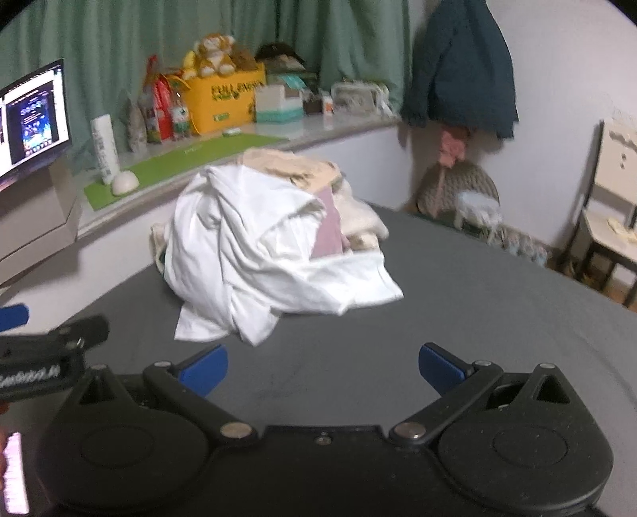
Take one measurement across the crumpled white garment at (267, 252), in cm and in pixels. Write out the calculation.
True size ≈ 23.9 cm
Edges: (240, 165), (287, 313)
Size in the image = sqrt((287 - 240)^2 + (313 - 165)^2) = 155 px
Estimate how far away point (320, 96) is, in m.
1.252
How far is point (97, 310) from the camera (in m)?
0.469
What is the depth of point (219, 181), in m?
0.399
